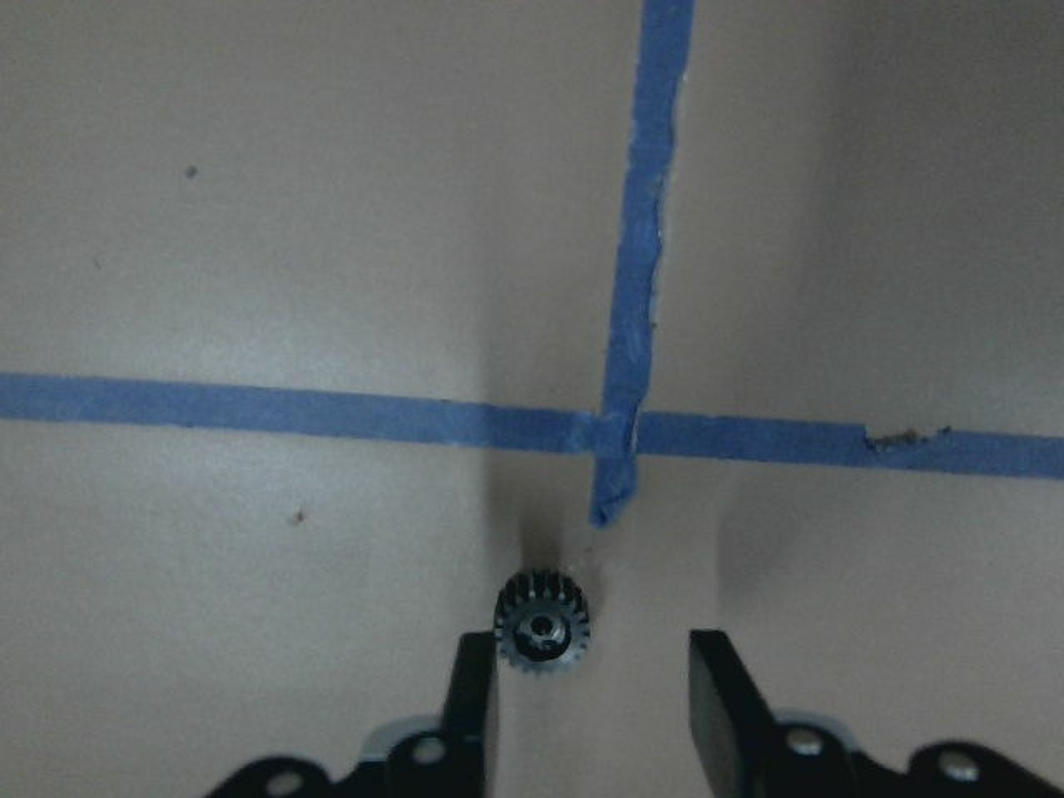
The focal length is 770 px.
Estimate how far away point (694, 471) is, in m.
0.175
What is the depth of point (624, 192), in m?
0.160
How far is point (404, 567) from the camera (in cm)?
17.8
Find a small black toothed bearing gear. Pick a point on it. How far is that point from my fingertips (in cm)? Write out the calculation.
Where the fingertips would meet: at (592, 677), depth ≈ 16.0 cm
Small black toothed bearing gear: at (541, 607), depth ≈ 16.9 cm
Ahead = object depth - fingertip depth = 16.9 - 16.0 = 0.9 cm
Right of the fingertips ≈ -1.1 cm
Down from the fingertips ≈ -1.2 cm
Straight-line distance = √(ahead² + right² + down²) = √(0.9² + (-1.1)² + (-1.2)²) = 1.9 cm
